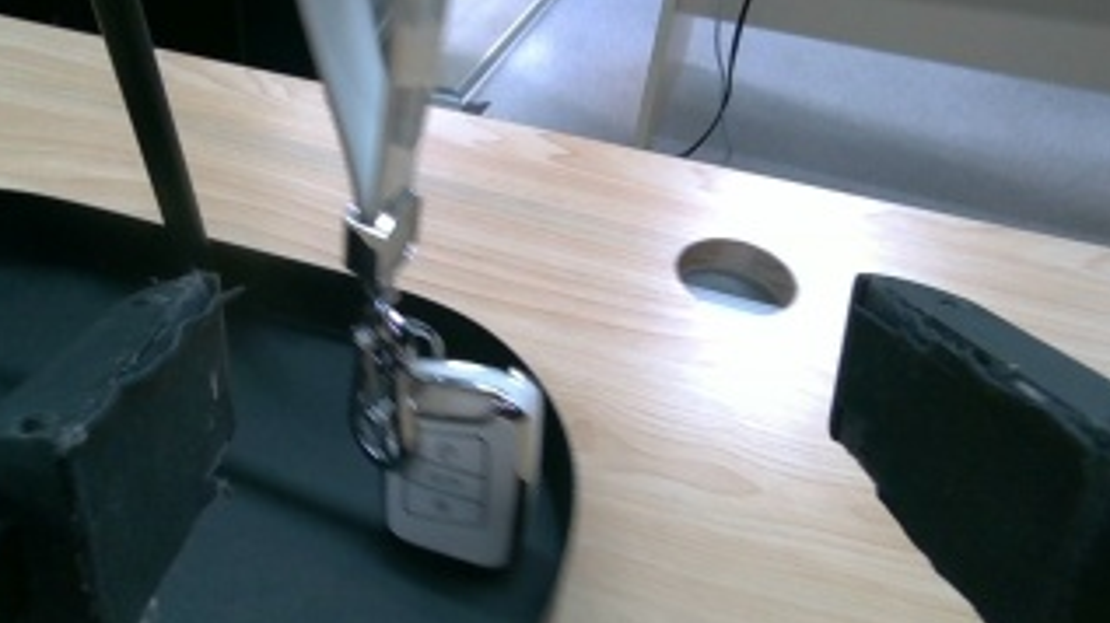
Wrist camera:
> Let's figure out how wide the fob is.
1. 3.1 centimeters
2. 1.7 centimeters
3. 5.8 centimeters
1
> If I'm looking through this camera, how far away is the fob?
1. 18.3 centimeters
2. 8.6 centimeters
1
